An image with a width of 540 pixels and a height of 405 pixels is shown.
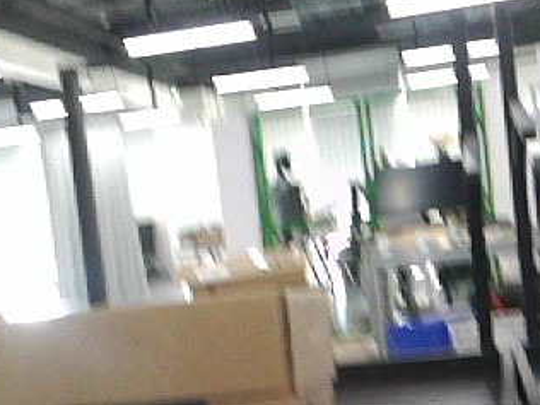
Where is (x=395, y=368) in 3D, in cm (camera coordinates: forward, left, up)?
(177.3, -26.7, -35.4)

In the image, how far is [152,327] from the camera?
1076mm

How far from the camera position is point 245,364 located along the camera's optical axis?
104.5 cm

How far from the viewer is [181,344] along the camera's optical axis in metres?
1.066

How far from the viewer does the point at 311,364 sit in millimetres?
1097

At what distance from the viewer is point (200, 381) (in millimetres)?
1058

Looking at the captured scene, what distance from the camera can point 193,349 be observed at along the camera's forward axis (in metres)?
1.062

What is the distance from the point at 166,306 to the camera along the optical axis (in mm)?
1069

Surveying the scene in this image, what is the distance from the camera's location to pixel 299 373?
105.4cm

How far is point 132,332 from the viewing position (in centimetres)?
108.1
